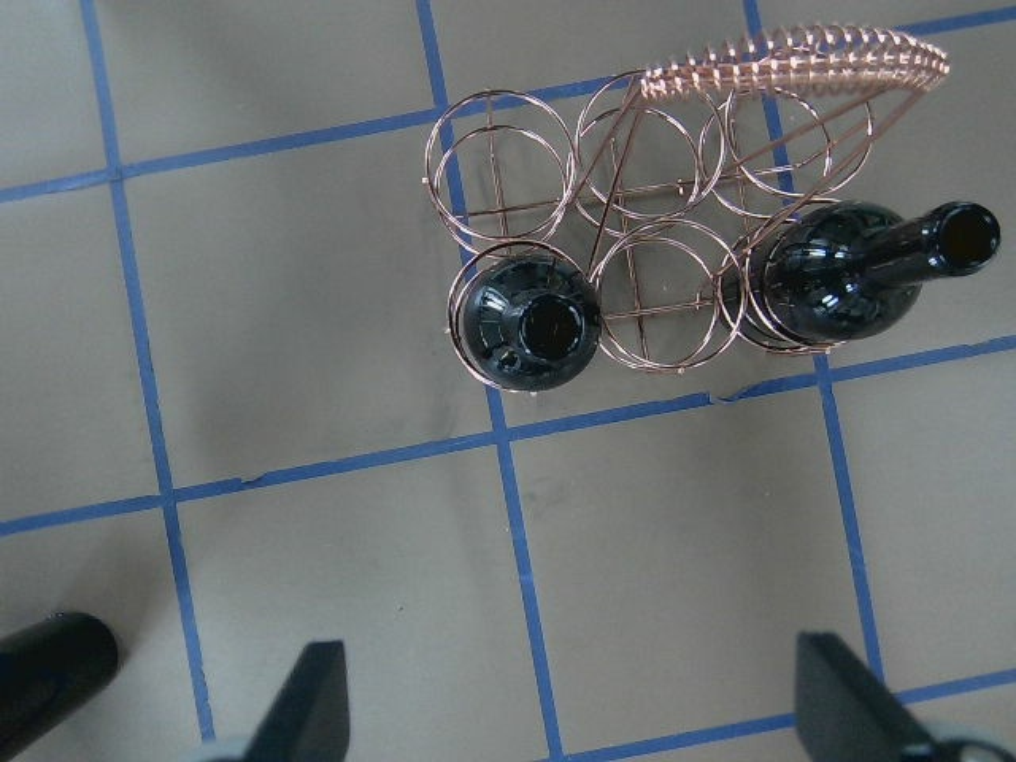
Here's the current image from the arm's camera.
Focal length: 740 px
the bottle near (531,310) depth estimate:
28 centimeters.
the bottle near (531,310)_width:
7 centimeters.
